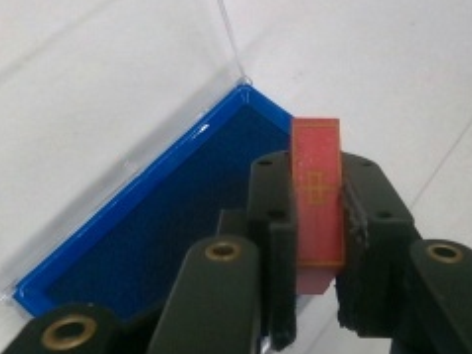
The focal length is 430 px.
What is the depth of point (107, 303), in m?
0.157
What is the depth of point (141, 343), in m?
0.071
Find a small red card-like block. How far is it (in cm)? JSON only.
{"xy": [316, 145], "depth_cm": 10.7}
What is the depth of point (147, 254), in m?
0.166
